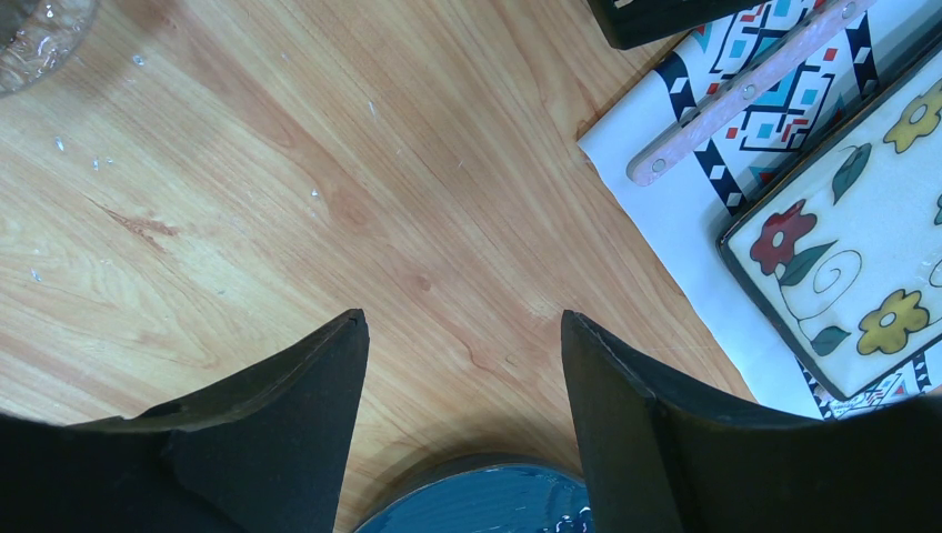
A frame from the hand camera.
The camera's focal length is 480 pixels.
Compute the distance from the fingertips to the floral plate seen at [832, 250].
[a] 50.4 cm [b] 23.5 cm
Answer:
b
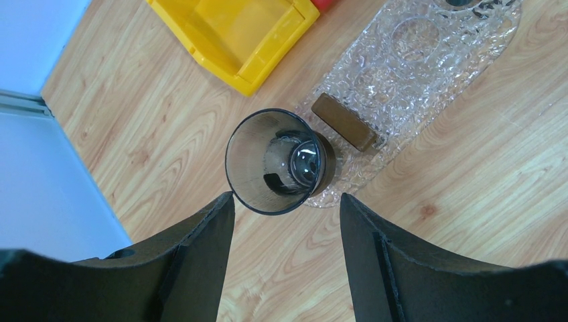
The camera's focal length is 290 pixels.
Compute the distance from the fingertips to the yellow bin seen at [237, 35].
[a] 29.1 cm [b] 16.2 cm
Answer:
a
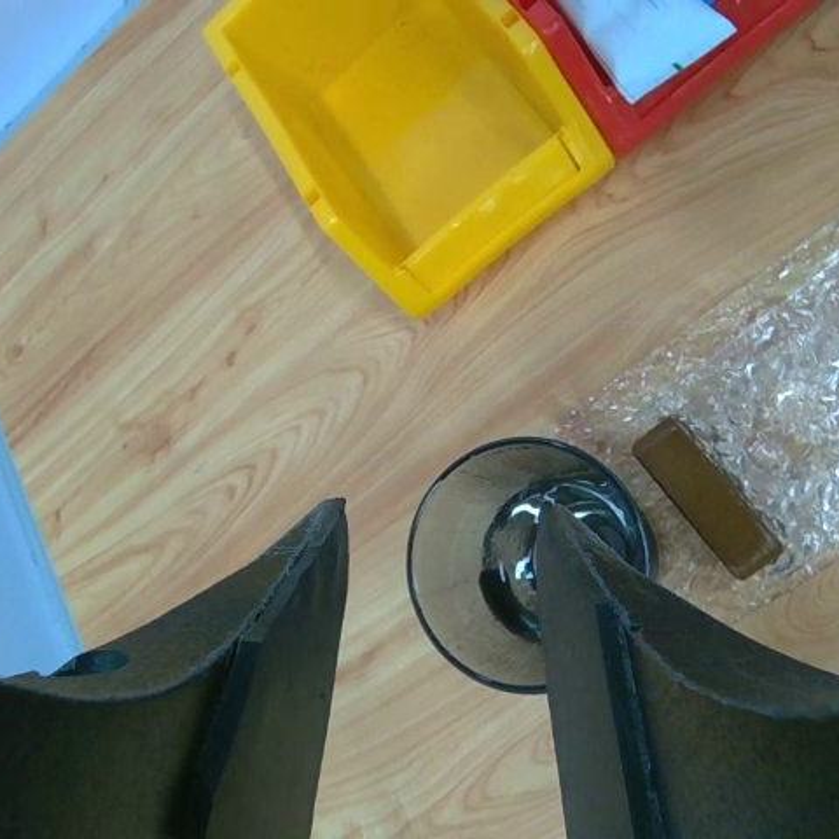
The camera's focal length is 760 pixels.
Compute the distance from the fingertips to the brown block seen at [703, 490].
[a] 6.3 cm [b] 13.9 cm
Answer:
b
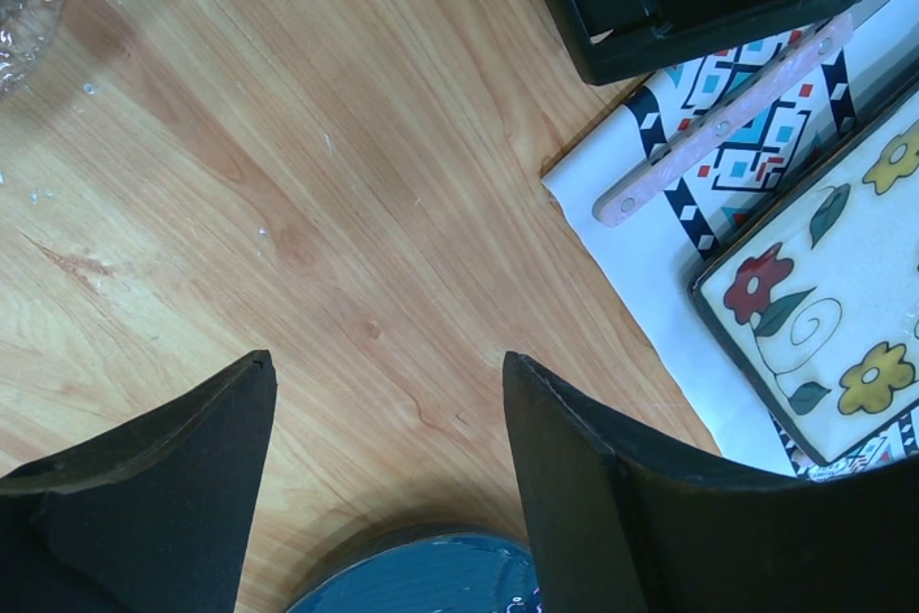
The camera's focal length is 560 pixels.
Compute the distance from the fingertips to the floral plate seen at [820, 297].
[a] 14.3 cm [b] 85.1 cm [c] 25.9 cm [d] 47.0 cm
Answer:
c
